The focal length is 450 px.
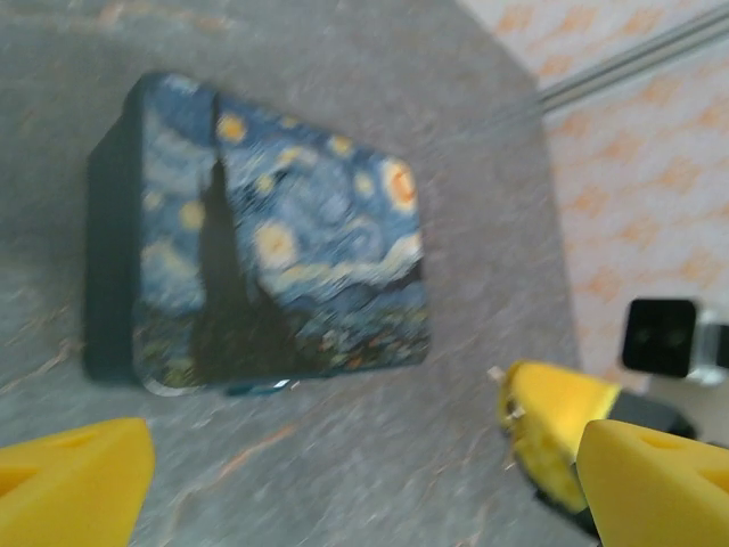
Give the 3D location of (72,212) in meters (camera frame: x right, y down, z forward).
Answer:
(-0.138, -0.030, 0.214)

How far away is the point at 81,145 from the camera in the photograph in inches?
8.76

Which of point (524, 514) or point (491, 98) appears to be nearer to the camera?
point (524, 514)

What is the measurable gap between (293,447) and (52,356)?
144 mm

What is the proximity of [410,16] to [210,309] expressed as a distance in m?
0.45

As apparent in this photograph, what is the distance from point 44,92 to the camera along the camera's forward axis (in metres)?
0.21

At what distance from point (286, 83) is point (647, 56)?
2.086 ft

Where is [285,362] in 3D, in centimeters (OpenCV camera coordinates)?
(-3.2, 3.9, 19.6)

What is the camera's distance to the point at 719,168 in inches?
24.35

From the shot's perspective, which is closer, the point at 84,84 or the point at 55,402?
the point at 55,402

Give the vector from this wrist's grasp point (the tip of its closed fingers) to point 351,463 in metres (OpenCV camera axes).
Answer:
(-0.006, 0.096, 0.216)

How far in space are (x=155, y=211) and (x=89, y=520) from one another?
11.7 centimetres

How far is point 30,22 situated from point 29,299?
0.447ft

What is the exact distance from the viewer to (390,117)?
1.383 feet

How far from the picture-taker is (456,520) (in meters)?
0.38

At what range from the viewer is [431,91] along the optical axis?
1.601 feet

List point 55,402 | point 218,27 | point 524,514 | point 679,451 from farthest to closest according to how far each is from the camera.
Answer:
point 524,514, point 218,27, point 55,402, point 679,451

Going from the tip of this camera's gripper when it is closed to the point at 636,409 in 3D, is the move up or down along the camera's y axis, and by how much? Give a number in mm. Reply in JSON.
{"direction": "down", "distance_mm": 20}

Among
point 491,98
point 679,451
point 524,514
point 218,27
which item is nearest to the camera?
point 679,451

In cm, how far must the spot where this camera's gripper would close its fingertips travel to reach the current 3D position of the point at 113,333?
12.1

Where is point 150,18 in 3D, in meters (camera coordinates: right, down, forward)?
(-0.123, -0.152, 0.263)

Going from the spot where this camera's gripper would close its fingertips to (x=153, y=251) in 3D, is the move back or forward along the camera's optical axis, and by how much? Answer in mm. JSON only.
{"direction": "forward", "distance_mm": 70}

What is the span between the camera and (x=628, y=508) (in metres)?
0.08

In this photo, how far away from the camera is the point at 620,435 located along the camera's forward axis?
80mm

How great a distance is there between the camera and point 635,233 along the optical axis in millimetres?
679

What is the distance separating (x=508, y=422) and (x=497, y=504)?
282 mm
